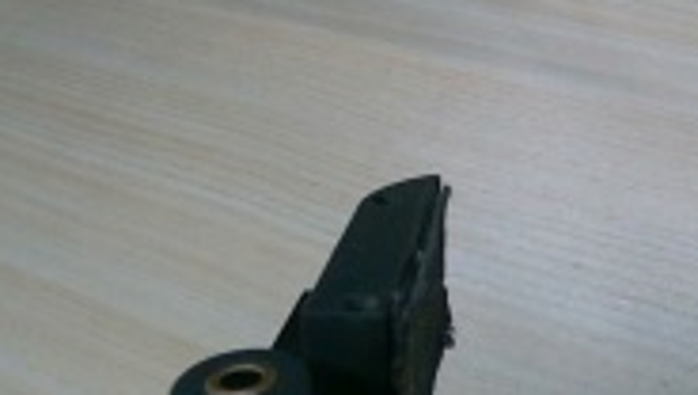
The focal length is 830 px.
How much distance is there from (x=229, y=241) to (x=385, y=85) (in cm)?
5.1

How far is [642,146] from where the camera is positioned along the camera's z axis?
0.166 m

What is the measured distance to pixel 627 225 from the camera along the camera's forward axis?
0.517 feet

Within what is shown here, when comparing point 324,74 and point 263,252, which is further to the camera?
point 324,74

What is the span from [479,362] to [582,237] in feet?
0.106

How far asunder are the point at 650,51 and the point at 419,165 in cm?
5.9

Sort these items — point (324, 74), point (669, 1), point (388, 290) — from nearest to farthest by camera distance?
1. point (388, 290)
2. point (669, 1)
3. point (324, 74)

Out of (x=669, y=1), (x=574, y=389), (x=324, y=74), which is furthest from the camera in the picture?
(x=324, y=74)

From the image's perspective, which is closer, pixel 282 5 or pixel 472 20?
pixel 472 20

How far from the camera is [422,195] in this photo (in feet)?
0.323

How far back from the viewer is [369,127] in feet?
0.638

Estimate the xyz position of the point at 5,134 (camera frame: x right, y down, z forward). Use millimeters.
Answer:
(-86, -16, 233)

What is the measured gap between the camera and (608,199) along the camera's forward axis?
16.2 centimetres

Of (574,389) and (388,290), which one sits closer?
(388,290)

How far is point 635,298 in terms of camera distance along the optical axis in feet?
0.488

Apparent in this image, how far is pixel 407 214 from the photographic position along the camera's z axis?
0.308 ft

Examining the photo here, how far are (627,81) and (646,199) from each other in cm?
3.2

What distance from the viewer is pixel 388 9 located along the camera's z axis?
0.215 meters

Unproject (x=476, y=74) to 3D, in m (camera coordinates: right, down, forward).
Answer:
(0.030, -0.029, 0.192)

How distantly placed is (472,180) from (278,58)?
67 mm

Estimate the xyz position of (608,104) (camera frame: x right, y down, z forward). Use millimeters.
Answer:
(57, -21, 175)

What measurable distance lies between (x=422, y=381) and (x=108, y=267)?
0.128m

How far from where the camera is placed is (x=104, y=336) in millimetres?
187
